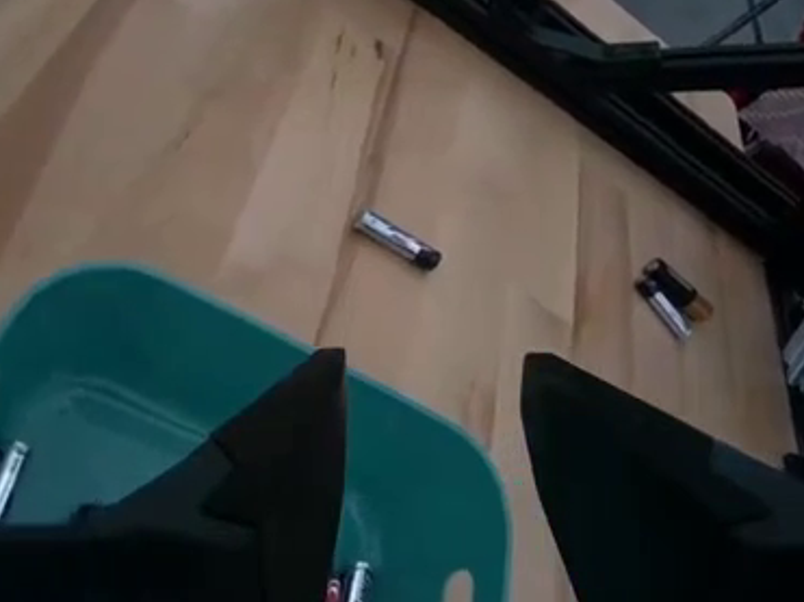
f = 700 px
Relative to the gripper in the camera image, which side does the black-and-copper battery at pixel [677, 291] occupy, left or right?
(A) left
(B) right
B

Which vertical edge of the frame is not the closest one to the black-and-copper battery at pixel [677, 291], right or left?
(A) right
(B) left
B

